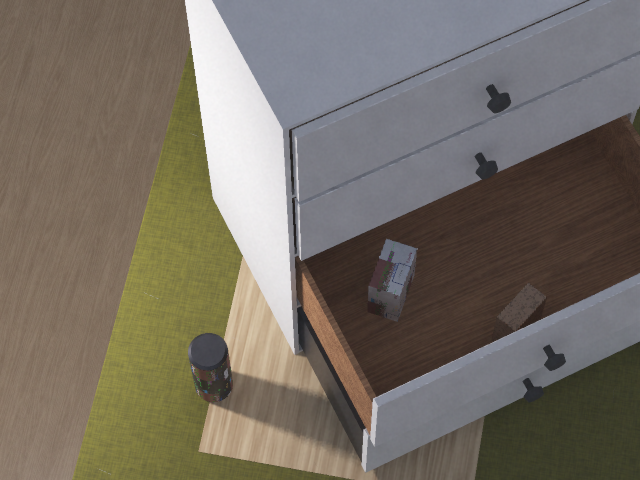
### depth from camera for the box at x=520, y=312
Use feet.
The box at x=520, y=312 is at a depth of 7.0 ft.

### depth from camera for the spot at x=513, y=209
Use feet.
The spot at x=513, y=209 is at a depth of 7.5 ft.

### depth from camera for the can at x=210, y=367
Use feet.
The can at x=210, y=367 is at a depth of 7.4 ft.

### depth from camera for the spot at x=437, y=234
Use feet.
The spot at x=437, y=234 is at a depth of 7.5 ft.

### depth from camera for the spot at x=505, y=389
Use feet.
The spot at x=505, y=389 is at a depth of 7.5 ft.

